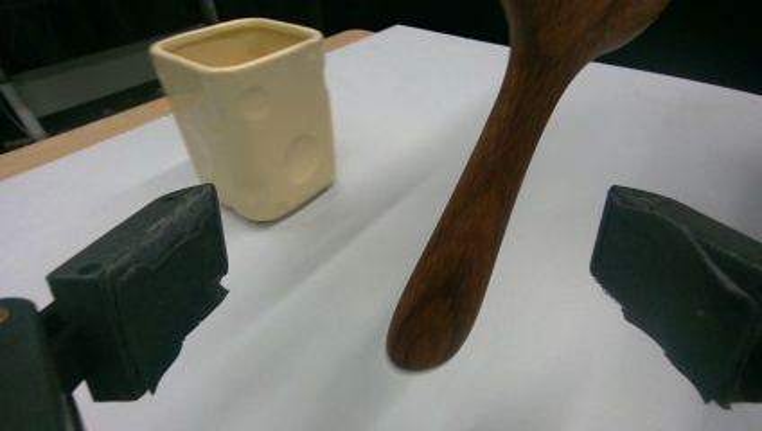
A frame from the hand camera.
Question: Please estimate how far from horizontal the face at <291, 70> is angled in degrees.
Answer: 89

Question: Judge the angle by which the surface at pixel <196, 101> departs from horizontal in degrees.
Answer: 88

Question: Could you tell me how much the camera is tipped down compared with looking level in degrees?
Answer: 42

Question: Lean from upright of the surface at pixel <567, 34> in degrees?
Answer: 17

